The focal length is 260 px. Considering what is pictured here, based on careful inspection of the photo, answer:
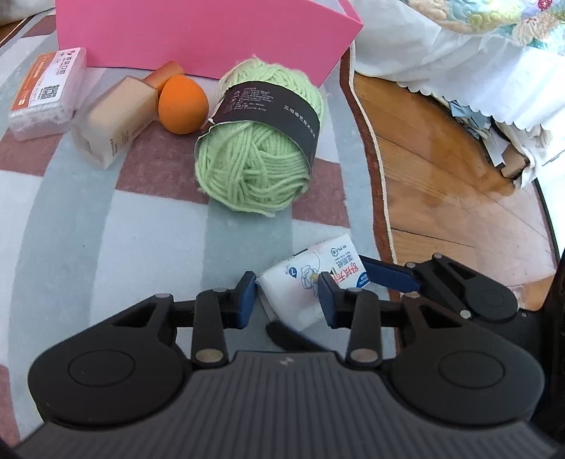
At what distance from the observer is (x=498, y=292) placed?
126mm

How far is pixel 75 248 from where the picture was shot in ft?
0.402

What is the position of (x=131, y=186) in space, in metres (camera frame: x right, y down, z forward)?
(-0.103, -0.021, 0.155)

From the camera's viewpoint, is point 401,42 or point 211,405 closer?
point 211,405

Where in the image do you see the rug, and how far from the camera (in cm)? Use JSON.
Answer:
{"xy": [88, 247], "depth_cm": 12.7}

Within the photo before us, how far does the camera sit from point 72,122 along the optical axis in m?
0.122

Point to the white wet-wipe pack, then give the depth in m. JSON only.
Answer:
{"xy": [303, 290], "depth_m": 0.156}

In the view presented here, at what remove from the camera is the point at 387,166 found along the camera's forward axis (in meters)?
0.295

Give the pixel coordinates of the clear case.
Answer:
(46,92)

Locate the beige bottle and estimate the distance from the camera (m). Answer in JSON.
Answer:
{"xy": [109, 124], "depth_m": 0.135}

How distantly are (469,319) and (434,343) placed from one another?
0.300 feet

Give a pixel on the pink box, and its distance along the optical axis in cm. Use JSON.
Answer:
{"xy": [208, 35], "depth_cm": 17.7}

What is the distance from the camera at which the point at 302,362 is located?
0.058 meters

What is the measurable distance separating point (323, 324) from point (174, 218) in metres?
0.125

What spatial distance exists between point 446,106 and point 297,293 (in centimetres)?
59.0

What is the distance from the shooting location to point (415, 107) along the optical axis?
433mm

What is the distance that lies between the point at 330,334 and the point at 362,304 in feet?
0.328

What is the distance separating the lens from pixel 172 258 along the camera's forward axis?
150 mm

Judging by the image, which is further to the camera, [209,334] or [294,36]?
[294,36]

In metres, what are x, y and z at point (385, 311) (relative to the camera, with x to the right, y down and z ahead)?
(0.038, 0.036, 0.090)

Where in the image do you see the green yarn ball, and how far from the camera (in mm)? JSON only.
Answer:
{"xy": [259, 141], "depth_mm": 132}

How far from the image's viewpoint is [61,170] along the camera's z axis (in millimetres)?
134

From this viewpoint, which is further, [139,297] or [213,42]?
[213,42]
